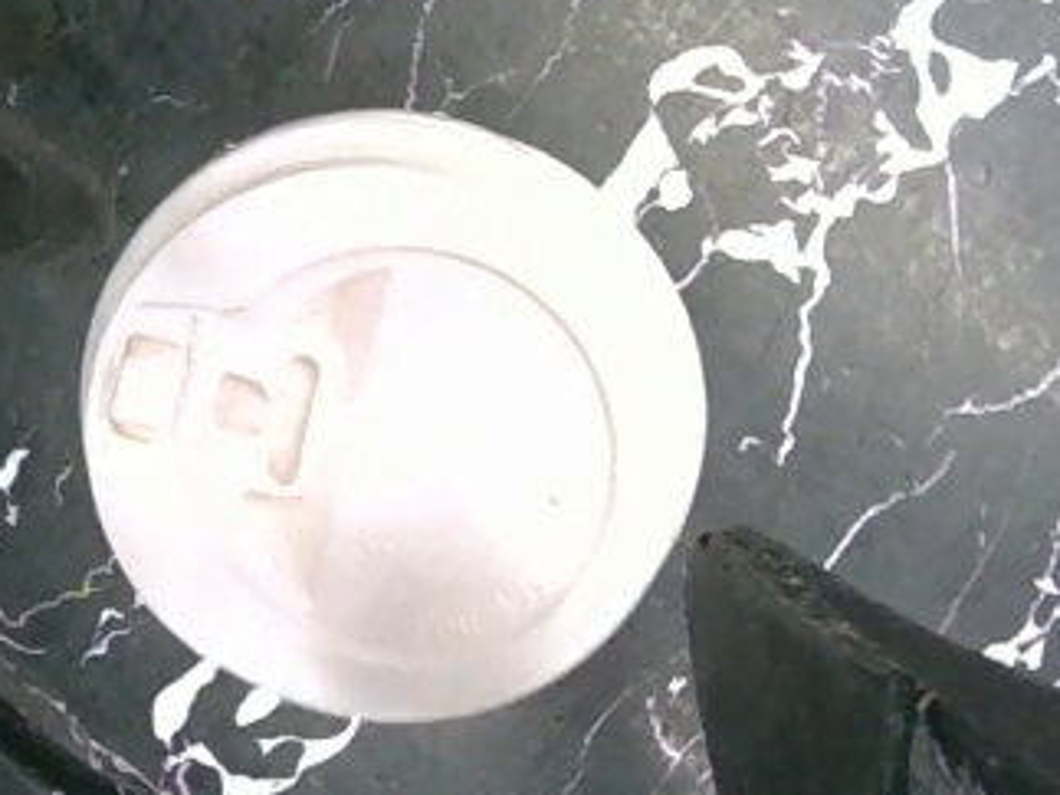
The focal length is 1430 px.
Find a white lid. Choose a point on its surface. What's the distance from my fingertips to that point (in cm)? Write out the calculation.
Where the fingertips would meet: at (281, 554), depth ≈ 14.9 cm
White lid: at (388, 353), depth ≈ 20.7 cm
Forward = object depth − fingertip depth = 20.7 − 14.9 = 5.8 cm
Right of the fingertips ≈ 1.2 cm
Down from the fingertips ≈ -2.2 cm
Distance = √(forward² + right² + down²) = √(5.8² + 1.2² + (-2.2)²) = 6.3 cm
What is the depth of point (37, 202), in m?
0.179
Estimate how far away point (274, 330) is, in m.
0.208
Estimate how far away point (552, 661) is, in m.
0.209
